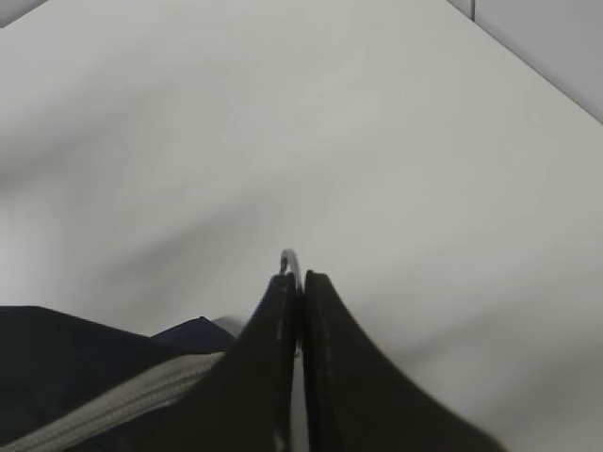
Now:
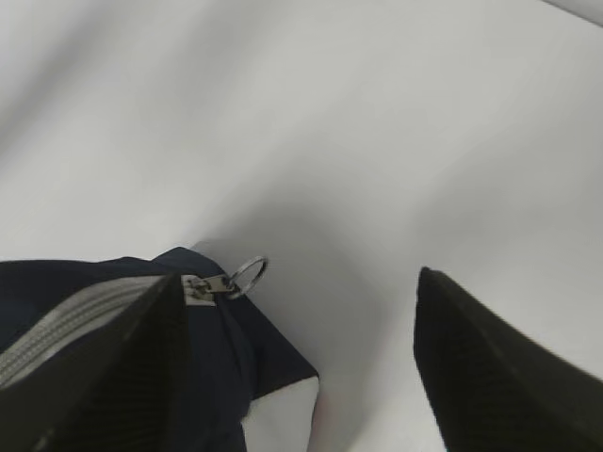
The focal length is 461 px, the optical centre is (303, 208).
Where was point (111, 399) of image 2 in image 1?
on the gripper
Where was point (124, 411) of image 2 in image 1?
on the gripper
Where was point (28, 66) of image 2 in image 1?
[145, 82]
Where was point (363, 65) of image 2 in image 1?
[470, 191]
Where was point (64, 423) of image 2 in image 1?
on the gripper
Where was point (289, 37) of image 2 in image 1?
[402, 140]
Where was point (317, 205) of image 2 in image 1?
[382, 313]
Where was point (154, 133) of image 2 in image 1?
[240, 181]
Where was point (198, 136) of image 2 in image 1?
[281, 199]
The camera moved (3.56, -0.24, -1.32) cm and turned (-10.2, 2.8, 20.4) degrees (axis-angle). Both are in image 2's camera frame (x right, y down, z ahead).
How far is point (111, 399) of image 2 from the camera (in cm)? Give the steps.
Same point in image 1: it moves with the camera, so can't triangulate
Depth by eye ≈ 7.6 cm
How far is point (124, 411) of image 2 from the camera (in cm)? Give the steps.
Same point in image 1: it moves with the camera, so can't triangulate
Depth by eye ≈ 8.2 cm
